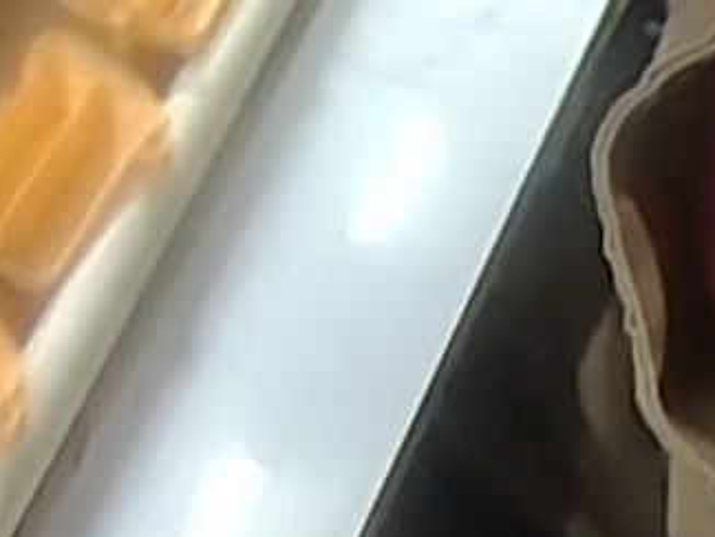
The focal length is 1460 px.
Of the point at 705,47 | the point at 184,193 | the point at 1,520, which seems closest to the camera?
the point at 705,47

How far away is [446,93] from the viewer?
445 millimetres

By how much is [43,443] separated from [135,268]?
0.051 metres

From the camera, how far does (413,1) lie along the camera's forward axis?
0.427m

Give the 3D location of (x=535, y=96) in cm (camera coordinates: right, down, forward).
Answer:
(5.5, -5.4, 45.4)

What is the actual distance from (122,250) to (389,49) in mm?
107

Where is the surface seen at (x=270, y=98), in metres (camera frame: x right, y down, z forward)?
(-0.025, -0.049, 0.415)

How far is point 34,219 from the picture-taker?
15.00 inches

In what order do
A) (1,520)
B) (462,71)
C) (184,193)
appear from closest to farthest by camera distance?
(1,520)
(184,193)
(462,71)

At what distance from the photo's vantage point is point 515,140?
45.6 centimetres

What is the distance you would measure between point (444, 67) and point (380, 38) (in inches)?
1.00

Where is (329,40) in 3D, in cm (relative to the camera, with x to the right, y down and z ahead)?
(-0.8, -6.6, 41.8)

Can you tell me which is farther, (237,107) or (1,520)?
(237,107)

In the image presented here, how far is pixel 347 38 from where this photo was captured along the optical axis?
42.2 centimetres

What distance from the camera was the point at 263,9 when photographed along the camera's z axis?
15.70 inches

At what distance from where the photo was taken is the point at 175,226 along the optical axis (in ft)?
1.273

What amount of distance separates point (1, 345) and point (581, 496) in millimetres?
261

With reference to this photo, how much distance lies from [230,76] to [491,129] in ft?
0.315

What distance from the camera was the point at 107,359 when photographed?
0.378 metres

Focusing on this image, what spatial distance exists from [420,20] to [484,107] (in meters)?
0.037

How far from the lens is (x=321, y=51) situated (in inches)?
16.49

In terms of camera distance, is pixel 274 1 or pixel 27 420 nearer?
pixel 27 420

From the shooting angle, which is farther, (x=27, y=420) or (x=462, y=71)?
(x=462, y=71)
